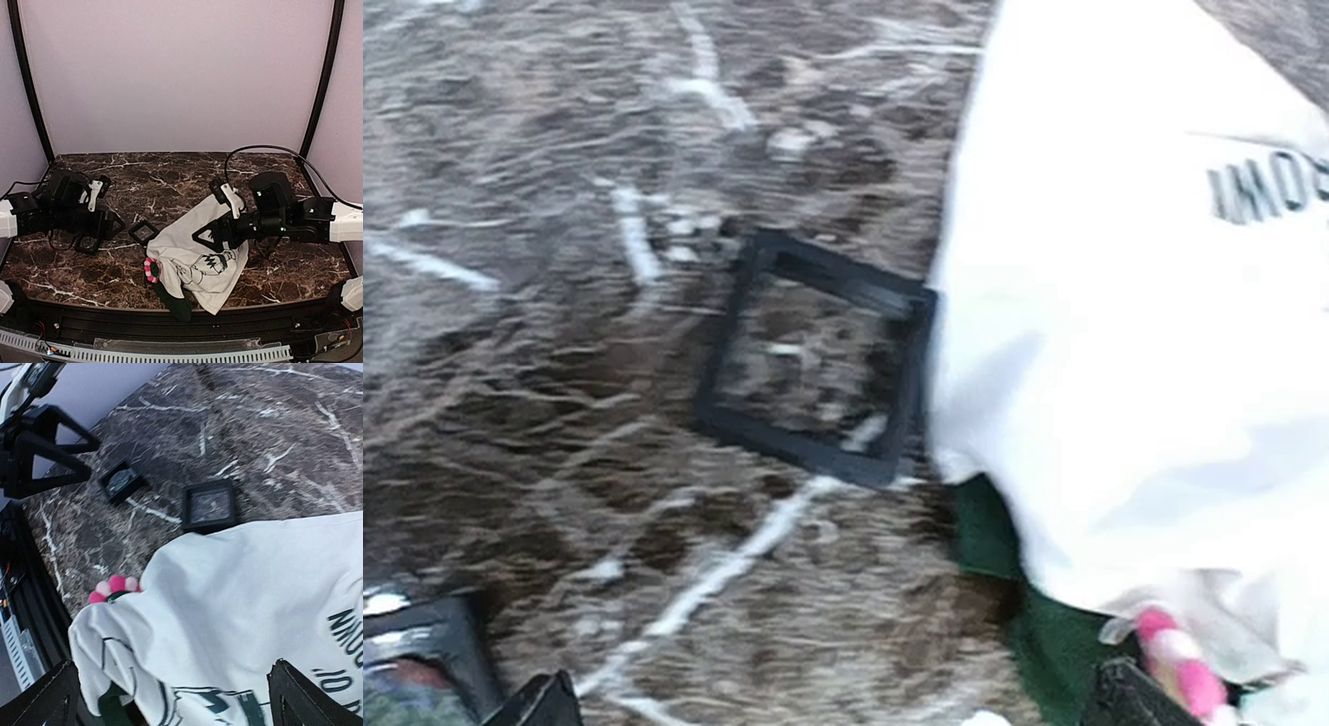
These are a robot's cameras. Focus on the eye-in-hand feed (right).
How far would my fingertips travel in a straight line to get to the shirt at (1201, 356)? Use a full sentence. The gap from the gripper tips to the shirt at (1201, 356) is around 21.2 cm.
